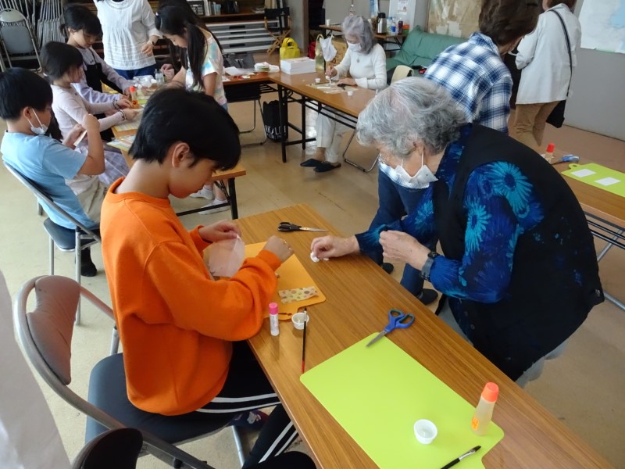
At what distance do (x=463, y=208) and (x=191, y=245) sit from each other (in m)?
0.69

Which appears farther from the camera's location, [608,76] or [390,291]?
[608,76]

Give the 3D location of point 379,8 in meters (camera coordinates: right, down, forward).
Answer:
(1.11, -3.75, 7.01)

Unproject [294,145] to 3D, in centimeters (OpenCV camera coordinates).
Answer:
(-20, -97, 462)

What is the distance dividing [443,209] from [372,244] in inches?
10.7

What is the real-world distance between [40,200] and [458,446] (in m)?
1.89

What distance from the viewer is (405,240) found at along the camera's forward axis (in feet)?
4.03

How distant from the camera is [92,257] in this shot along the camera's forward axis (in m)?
2.76

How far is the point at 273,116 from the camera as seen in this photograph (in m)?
4.41

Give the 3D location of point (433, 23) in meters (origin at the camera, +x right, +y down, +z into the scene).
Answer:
(1.80, -3.13, 6.26)

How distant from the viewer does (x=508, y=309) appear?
115 cm

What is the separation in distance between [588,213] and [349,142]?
103 inches

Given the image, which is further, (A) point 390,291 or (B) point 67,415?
(B) point 67,415

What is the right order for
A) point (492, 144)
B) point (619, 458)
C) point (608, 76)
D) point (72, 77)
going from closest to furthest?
1. point (492, 144)
2. point (619, 458)
3. point (72, 77)
4. point (608, 76)

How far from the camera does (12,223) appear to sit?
3113 mm

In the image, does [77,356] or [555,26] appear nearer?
[77,356]

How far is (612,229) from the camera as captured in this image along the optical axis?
2799 mm

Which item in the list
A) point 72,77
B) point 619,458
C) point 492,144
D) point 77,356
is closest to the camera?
point 492,144

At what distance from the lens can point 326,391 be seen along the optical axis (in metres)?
0.91

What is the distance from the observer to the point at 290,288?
1.23 meters

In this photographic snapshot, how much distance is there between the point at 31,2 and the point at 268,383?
870 centimetres

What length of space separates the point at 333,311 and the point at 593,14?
514 cm

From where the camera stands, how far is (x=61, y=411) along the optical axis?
172 centimetres
